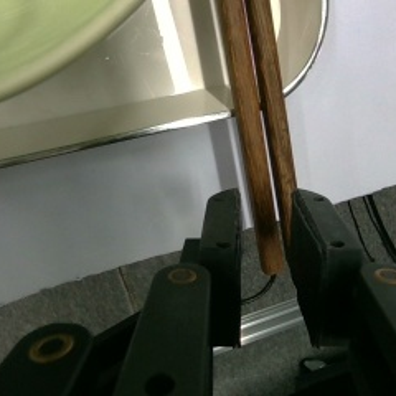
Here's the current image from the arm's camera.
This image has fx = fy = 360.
Let me know the depth of the shallow rectangular steel tray at pixel column 134, row 99.
[1] 25 cm [2] 12 cm [3] 52 cm
Answer:
[2] 12 cm
How far into the scene is point column 344, row 287, counting from the camera?
[1] 7 cm [2] 21 cm [3] 15 cm [4] 10 cm
Answer:
[1] 7 cm
How far does point column 166, row 45 lie from the point of view of this shot?
[1] 12 cm [2] 7 cm
Answer:
[1] 12 cm
